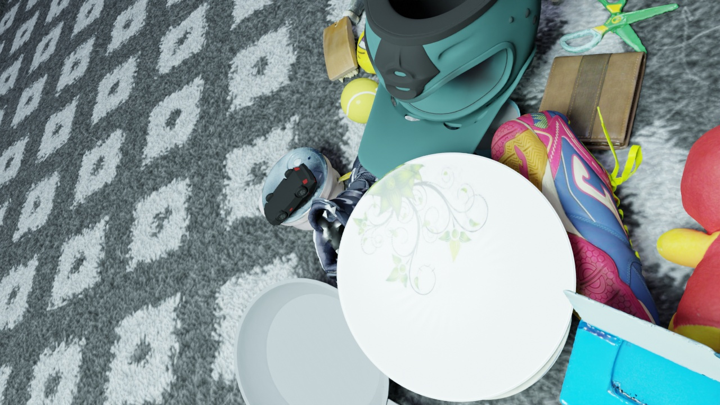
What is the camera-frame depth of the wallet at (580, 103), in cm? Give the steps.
Edges: (541, 100), (638, 100)
True span across the view ~ 10.8 cm
Apparent span = 638 - 541 = 97 px
Focal length ~ 520 px
Depth = focal length * true span / apparent span = 520 * 10.8 / 97 = 57.9 cm
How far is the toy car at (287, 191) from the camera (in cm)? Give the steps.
Edges: (265, 217), (311, 171)
True span across the view ~ 8.7 cm
Apparent span = sqrt((311 - 265)**2 + (217 - 171)**2) = 65 px
Depth = focal length * true span / apparent span = 520 * 8.7 / 65 = 69.6 cm
